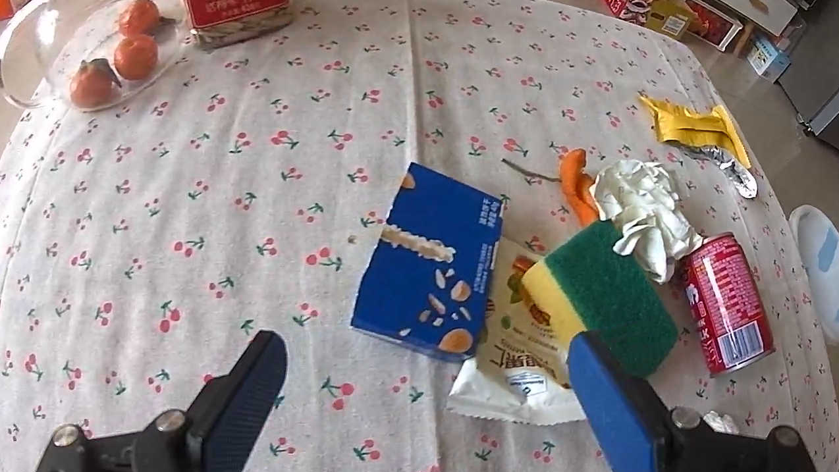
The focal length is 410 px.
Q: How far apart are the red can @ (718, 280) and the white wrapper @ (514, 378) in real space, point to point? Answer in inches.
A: It's about 5.7 inches.
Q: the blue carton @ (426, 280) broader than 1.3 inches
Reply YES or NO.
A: YES
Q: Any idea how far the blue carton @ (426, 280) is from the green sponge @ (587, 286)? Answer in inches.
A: My estimate is 3.1 inches.
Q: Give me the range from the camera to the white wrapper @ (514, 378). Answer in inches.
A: 7.4 inches, roughly.
